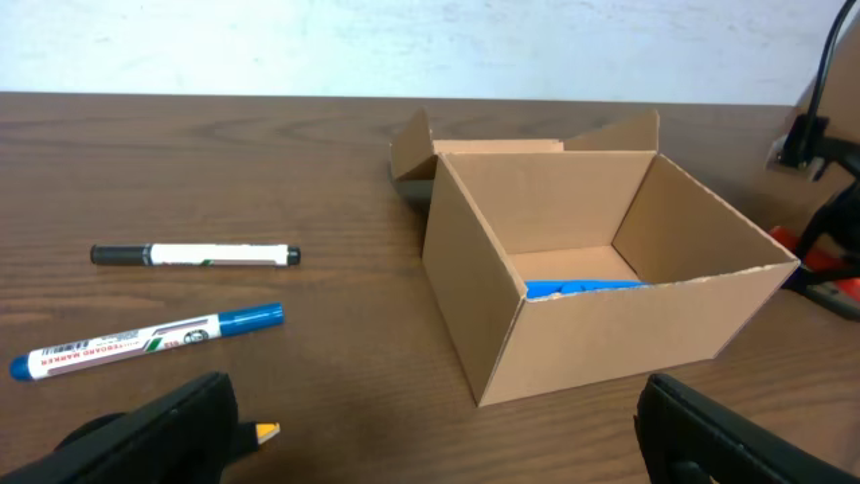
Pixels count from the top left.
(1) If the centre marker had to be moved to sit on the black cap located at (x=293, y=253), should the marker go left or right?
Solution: left
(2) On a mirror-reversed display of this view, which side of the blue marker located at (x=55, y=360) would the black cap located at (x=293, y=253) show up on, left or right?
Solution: left
